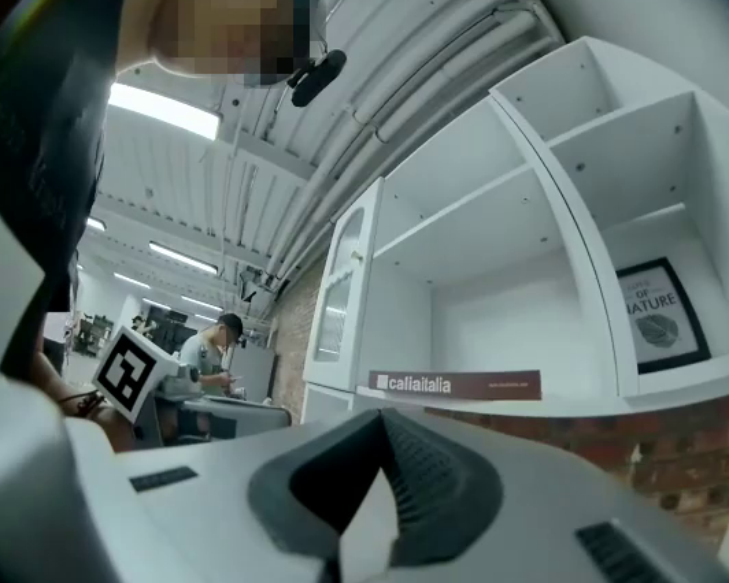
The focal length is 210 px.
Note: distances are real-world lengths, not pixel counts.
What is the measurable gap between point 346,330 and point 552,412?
403 mm

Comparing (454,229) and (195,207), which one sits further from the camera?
(195,207)

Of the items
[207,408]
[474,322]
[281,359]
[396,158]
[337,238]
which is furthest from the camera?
[281,359]

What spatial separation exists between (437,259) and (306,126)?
1.671m

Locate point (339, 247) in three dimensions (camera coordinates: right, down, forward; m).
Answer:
(-0.095, -0.166, 0.764)

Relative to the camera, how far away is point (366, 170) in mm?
1347

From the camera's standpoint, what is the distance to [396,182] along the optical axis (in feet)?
2.115

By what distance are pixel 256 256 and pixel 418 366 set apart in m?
3.389

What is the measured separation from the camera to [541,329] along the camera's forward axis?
1.099 ft

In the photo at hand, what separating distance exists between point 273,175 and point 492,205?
2158 millimetres

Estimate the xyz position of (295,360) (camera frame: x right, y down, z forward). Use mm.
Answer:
(-649, 635, 1812)

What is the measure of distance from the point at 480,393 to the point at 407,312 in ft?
1.166

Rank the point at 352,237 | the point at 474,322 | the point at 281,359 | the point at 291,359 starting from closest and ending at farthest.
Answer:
the point at 474,322
the point at 352,237
the point at 291,359
the point at 281,359

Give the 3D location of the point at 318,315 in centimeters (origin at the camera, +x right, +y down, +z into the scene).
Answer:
(-14.9, 7.7, 65.9)

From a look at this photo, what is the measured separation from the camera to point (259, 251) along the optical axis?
10.402 feet

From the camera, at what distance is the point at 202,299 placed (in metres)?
4.083

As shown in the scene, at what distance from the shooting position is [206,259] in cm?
340.0

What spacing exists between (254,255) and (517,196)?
3.587m

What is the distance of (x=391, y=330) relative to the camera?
1.606ft

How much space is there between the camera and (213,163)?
1698 mm

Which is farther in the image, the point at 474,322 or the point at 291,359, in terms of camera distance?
the point at 291,359

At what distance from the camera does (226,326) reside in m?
1.336

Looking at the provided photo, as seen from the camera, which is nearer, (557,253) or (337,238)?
(557,253)
